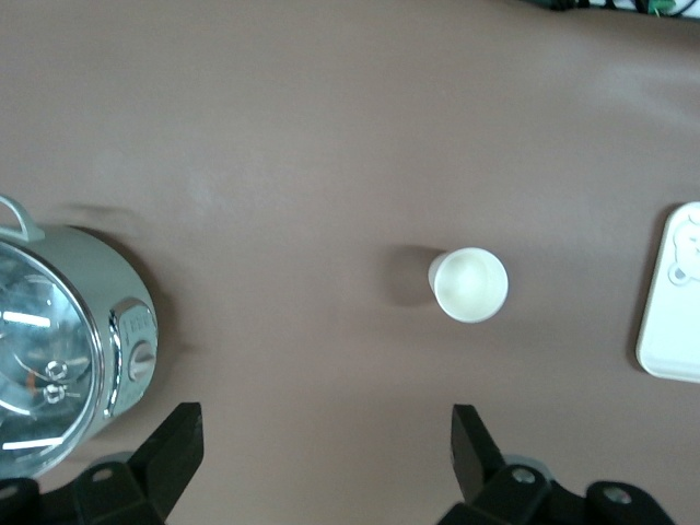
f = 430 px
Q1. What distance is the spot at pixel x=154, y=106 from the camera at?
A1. approximately 49.3 cm

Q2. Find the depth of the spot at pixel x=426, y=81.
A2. approximately 49.9 cm

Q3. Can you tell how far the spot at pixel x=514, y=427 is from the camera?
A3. approximately 54.8 cm

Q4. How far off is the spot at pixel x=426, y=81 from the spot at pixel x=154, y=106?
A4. approximately 32.0 cm

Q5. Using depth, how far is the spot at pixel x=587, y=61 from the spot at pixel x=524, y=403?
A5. approximately 42.7 cm

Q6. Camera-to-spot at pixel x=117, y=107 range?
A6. approximately 49.2 cm

